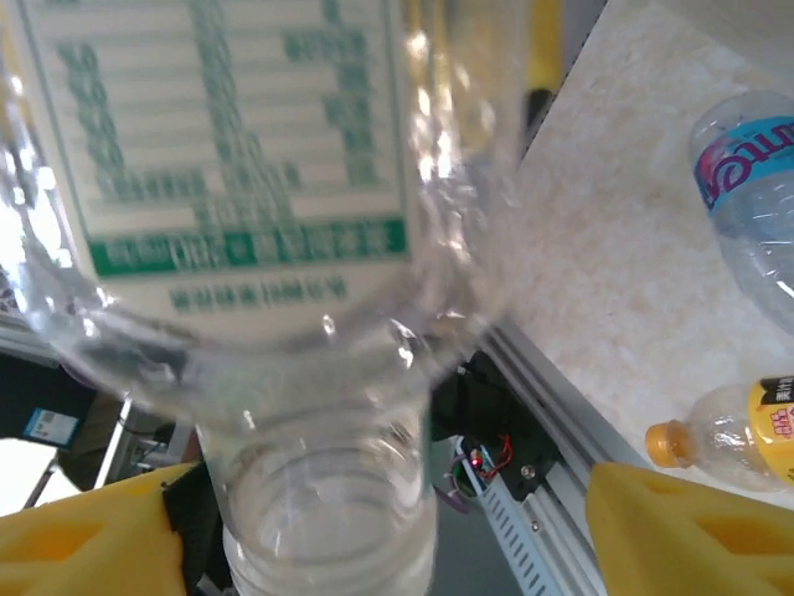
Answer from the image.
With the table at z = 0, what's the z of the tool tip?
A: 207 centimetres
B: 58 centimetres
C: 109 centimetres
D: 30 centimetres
D
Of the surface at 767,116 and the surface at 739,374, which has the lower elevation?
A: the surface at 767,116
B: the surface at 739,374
B
